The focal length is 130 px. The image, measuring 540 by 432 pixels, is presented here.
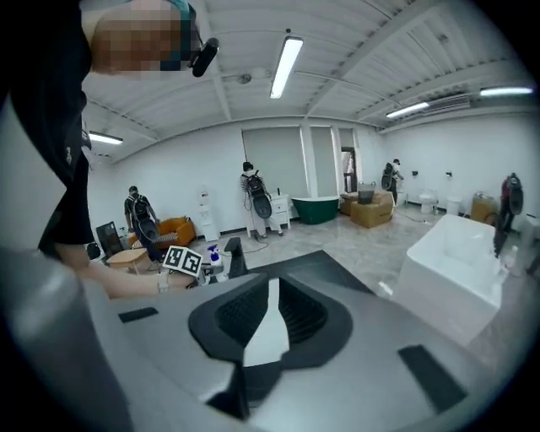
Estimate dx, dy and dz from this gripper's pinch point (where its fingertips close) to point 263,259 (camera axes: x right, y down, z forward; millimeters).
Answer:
(-153, 719, 1812)

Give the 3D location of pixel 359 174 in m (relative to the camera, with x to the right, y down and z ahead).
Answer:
(2.824, -1.189, 3.640)

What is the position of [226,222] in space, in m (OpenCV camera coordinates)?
(-1.215, 0.306, 3.142)

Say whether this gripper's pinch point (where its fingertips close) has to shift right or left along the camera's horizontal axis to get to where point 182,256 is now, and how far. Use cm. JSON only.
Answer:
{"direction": "left", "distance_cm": 24.0}

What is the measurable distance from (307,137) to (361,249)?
2968mm

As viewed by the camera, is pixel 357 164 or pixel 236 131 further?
pixel 357 164

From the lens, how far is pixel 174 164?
8.471 ft

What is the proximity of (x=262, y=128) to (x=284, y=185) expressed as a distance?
1.591 meters

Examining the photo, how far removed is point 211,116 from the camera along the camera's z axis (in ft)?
7.838

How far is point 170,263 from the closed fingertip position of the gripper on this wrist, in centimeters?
33.1

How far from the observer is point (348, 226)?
8.251ft

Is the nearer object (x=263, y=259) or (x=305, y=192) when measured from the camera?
(x=263, y=259)

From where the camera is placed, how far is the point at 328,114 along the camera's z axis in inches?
110.58

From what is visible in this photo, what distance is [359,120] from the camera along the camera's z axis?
2890mm

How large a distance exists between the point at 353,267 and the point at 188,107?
3838 mm

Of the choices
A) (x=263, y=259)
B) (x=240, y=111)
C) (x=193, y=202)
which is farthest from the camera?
(x=193, y=202)

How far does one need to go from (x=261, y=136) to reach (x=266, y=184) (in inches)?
49.36

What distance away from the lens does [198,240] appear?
292.9 centimetres

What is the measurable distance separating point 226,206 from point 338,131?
3.972 meters

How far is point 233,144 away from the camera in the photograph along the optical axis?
2832 mm

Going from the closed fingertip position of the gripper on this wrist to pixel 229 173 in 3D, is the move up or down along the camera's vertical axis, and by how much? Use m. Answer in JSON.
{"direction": "up", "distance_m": 0.959}

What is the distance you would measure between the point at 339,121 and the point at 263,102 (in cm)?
240.4

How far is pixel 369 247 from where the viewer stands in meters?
1.652

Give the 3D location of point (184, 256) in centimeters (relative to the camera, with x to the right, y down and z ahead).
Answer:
(-24.2, 12.4, 29.2)

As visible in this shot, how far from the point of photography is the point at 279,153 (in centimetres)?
315.1

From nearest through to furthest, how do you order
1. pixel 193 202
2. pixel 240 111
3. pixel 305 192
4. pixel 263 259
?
pixel 263 259
pixel 240 111
pixel 193 202
pixel 305 192
